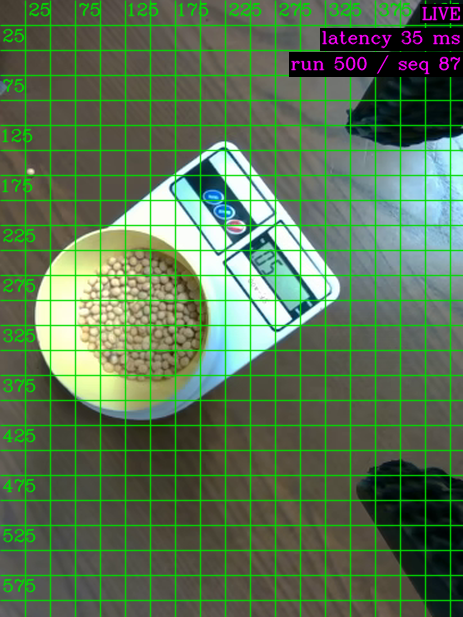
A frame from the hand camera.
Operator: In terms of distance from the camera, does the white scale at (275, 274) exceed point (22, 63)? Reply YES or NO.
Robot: NO
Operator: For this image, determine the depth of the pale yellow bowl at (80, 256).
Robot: 29 centimetres
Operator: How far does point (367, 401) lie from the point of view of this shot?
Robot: 33 centimetres
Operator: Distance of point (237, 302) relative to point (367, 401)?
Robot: 13 centimetres
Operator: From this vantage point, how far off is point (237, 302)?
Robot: 32 centimetres
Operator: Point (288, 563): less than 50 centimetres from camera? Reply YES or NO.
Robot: YES
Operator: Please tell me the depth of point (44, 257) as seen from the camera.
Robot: 37 centimetres
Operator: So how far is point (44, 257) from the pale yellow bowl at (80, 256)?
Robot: 10 centimetres
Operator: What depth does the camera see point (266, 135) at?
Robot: 33 centimetres
